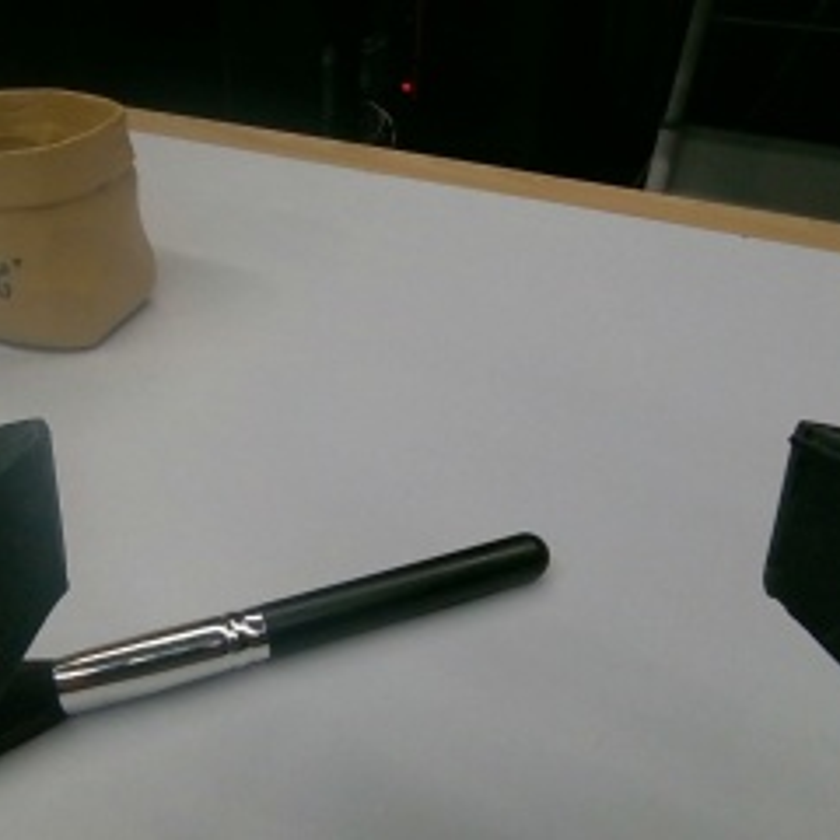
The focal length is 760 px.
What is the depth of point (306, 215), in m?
0.388
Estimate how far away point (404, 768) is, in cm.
15.7
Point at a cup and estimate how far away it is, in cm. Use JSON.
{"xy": [33, 246], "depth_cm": 25.9}
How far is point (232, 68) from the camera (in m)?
1.487
